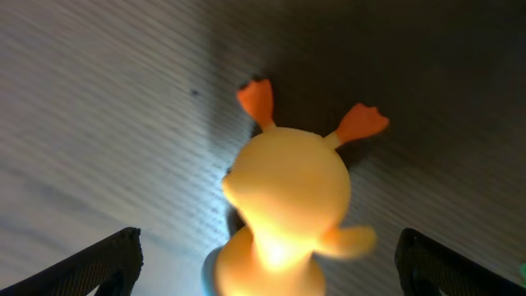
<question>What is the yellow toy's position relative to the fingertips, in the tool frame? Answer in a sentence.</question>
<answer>Measured from the fingertips in the gripper frame, the yellow toy lies 9 mm right, 22 mm up and 5 mm forward.</answer>
